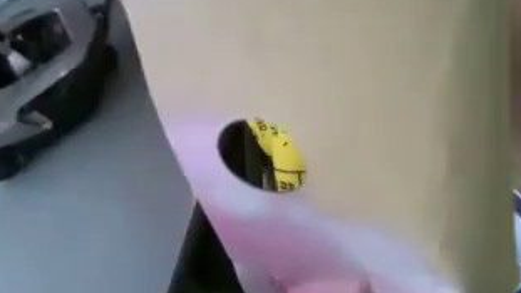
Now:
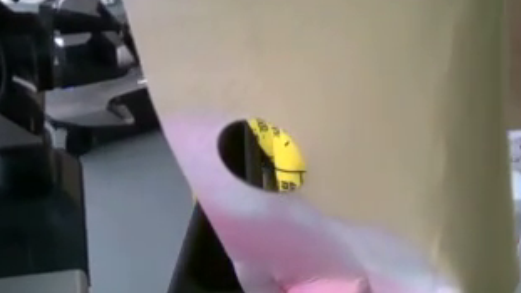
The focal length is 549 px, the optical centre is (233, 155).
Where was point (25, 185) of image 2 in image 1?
out of view
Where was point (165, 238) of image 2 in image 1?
[102, 238]
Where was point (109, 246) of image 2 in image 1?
[49, 266]
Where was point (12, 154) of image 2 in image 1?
out of view
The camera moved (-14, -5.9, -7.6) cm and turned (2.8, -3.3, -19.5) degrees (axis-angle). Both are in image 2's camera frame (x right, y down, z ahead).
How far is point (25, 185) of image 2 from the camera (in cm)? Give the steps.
In image 1: out of view, so can't triangulate
Depth ≈ 69.4 cm
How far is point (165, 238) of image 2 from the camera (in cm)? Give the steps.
In image 1: (102, 238)
Lens distortion: small
Without the rotation = (102, 238) rotated by (-2.8, 3.3, 19.5) degrees = (109, 221)
Disparity in x = 109 - 165 = -56 px
Pixels from centre = 109 - 233 = -124 px
Depth = (focal length * move right - pixels from centre * move ahead) / disparity = (549 * (-14) - (-124) * (-7.6)) / (-56) = (-7686 - 942.4) / (-56) = -8628.4 / (-56) = 154.1 cm
